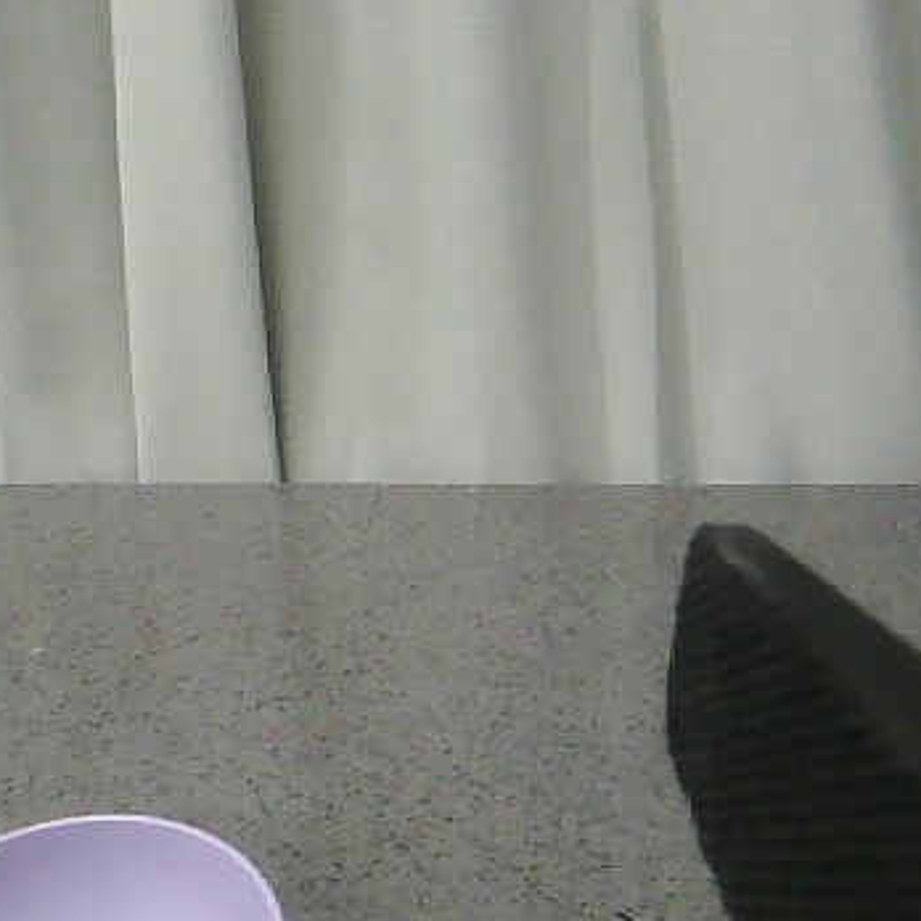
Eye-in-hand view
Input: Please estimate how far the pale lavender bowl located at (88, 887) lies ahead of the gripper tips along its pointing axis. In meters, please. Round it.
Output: For the fingertips to be even with the pale lavender bowl located at (88, 887), the arm must advance 0.24m.
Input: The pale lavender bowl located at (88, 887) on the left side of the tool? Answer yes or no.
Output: Yes.
